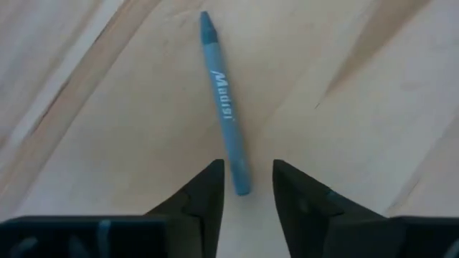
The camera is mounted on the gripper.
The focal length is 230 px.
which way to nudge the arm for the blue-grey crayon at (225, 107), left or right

left

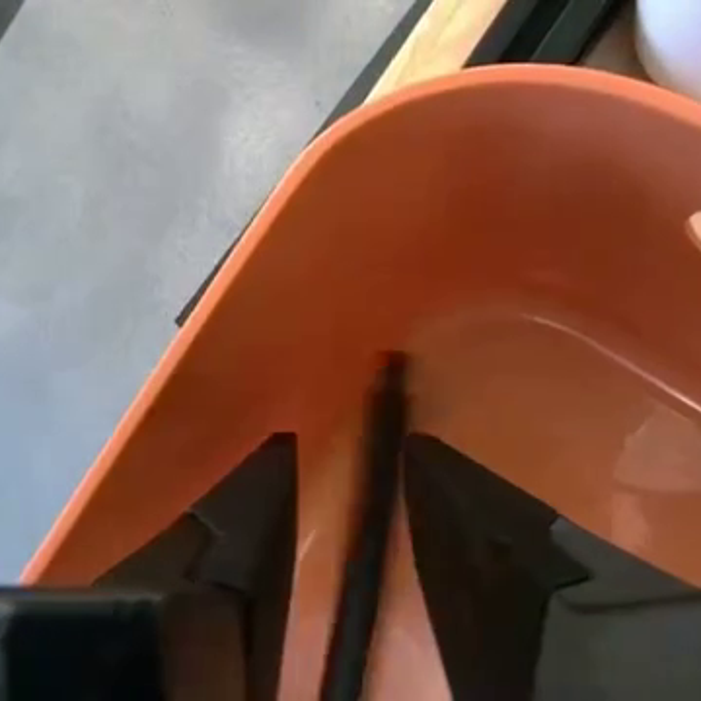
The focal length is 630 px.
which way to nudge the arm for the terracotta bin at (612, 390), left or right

right

